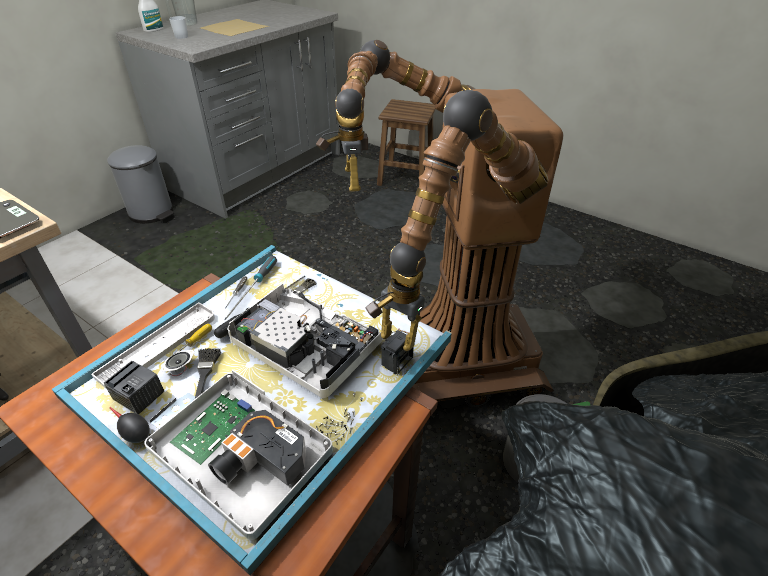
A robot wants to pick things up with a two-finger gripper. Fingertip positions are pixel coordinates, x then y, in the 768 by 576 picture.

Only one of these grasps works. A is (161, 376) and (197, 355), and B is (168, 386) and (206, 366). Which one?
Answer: A

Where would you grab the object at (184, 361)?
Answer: [[161, 375], [198, 355]]

